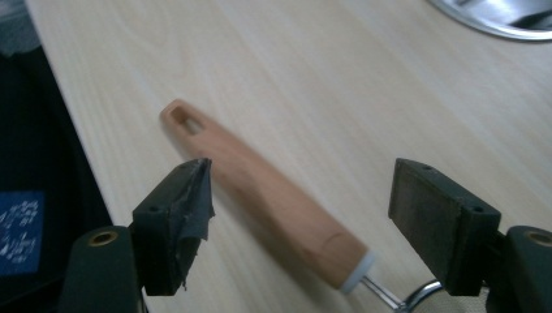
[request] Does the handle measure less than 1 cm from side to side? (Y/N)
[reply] N.
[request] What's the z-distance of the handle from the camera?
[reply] 10.5 cm.
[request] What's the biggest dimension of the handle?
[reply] 11.7 cm.
